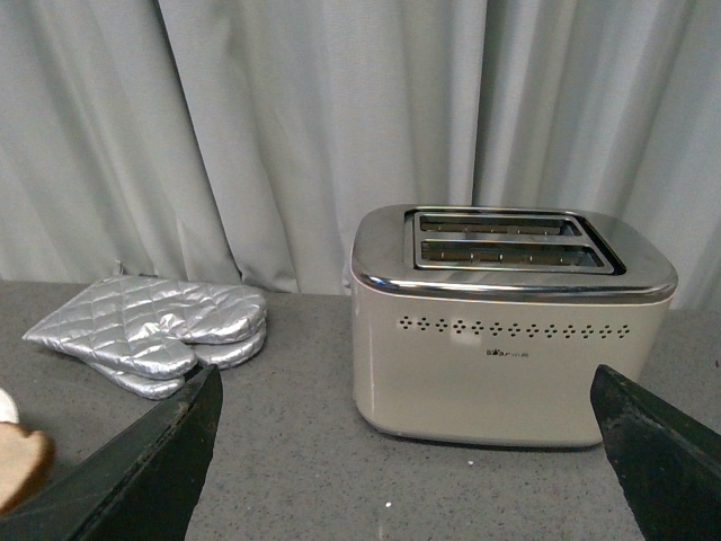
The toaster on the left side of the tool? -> nope
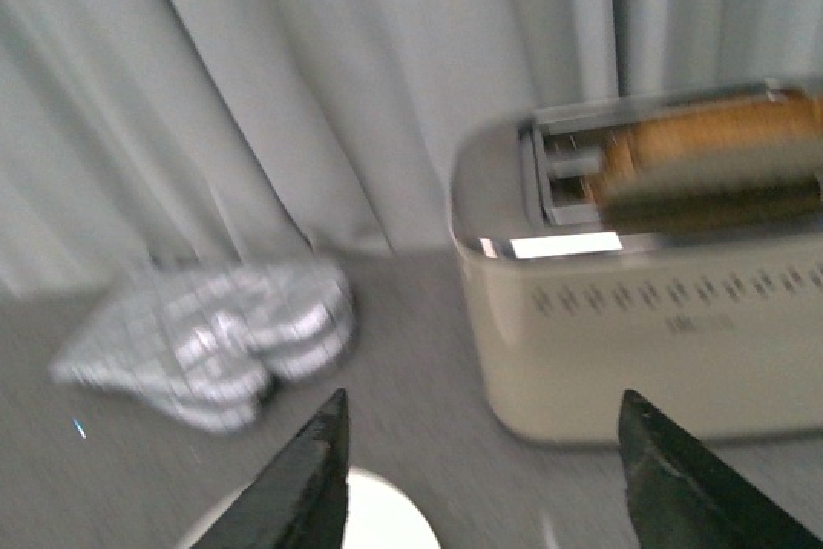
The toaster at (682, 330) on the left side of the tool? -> nope
